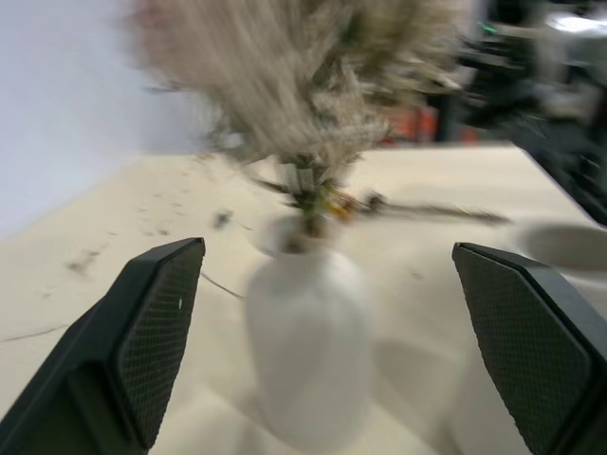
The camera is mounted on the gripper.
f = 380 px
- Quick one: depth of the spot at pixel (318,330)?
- 18.7cm
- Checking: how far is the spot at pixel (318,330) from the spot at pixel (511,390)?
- 11.8cm
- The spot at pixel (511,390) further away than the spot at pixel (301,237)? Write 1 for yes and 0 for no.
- 0
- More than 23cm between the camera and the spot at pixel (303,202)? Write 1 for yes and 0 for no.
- 0
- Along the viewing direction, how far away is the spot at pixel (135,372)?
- 6.2cm
